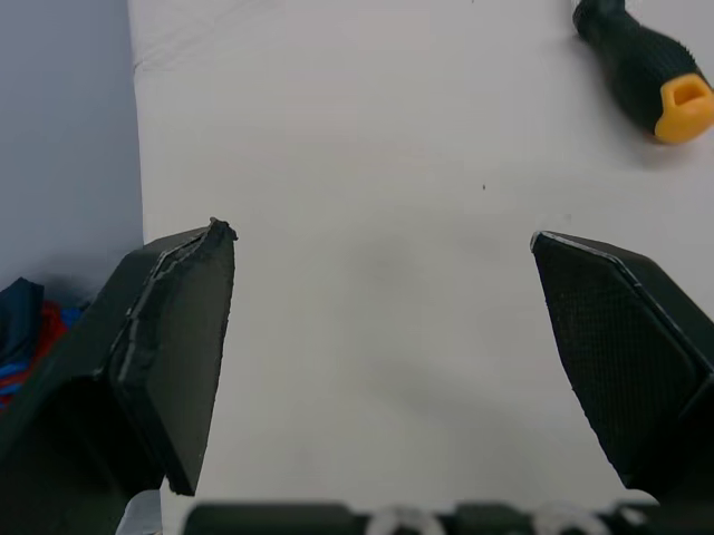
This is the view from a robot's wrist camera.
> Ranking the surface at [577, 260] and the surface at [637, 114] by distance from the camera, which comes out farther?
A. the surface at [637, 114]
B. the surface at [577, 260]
A
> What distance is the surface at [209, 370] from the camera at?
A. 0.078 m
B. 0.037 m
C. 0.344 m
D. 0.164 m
A
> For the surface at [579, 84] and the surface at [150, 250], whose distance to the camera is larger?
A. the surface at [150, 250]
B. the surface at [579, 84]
B
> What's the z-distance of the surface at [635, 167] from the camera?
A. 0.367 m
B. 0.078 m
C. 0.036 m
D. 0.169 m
D
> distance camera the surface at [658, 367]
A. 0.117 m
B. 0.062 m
B
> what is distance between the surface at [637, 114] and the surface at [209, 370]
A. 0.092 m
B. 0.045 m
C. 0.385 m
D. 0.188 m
D
